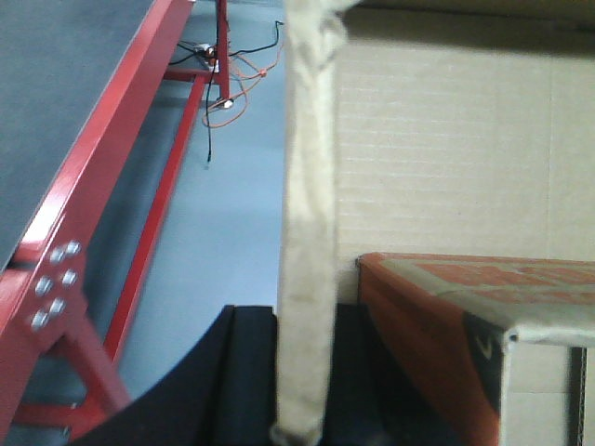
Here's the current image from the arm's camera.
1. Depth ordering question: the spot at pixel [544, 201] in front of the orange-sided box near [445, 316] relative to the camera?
No
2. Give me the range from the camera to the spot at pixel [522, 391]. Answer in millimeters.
255 millimetres
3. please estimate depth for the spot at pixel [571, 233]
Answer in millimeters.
273 millimetres
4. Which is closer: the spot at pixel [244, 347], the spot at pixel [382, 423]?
The spot at pixel [382, 423]
